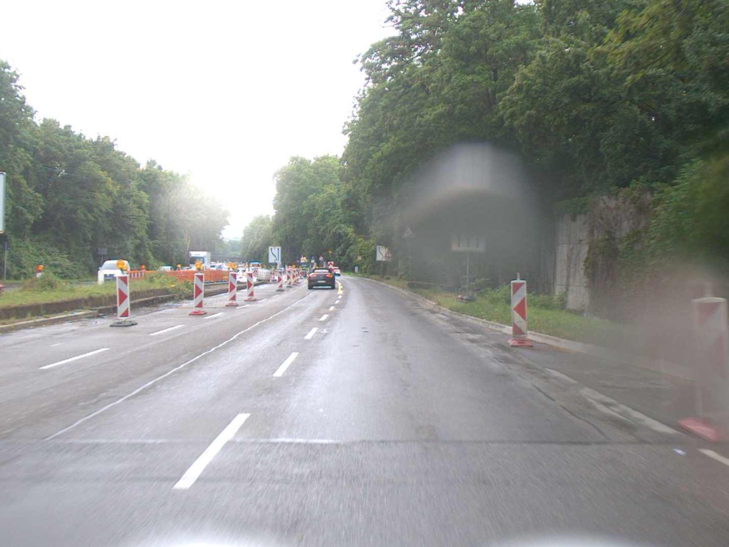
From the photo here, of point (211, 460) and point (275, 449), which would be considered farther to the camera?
point (275, 449)

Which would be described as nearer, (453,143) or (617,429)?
(617,429)

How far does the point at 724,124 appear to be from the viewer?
26181 mm

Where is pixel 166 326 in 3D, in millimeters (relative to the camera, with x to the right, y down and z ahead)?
(-5119, 1305, 21640)

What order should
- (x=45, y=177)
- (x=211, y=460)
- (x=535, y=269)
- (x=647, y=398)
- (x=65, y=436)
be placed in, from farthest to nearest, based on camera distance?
1. (x=45, y=177)
2. (x=535, y=269)
3. (x=647, y=398)
4. (x=65, y=436)
5. (x=211, y=460)

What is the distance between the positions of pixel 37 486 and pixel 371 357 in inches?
331

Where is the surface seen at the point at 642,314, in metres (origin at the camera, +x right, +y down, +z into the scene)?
(8.64, 1.21, 25.53)

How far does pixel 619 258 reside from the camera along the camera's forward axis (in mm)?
26193

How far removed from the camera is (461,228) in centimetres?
2960

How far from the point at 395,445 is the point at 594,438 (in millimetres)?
1906

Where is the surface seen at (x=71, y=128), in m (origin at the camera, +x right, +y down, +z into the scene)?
(-28.22, -13.31, 80.79)

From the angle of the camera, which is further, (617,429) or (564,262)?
(564,262)

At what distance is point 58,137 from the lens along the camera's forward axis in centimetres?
7581

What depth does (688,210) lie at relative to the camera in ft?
74.0

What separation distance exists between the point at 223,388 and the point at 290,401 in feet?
4.72

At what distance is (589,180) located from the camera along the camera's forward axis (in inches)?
1296

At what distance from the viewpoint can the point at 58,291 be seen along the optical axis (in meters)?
28.2

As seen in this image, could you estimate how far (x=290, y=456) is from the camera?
6.86 m

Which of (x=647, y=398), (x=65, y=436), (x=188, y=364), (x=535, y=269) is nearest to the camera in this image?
(x=65, y=436)

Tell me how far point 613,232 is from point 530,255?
17572mm

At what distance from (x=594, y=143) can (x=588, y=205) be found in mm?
3143

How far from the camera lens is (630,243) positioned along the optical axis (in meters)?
25.8

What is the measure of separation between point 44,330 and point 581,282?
19070 millimetres
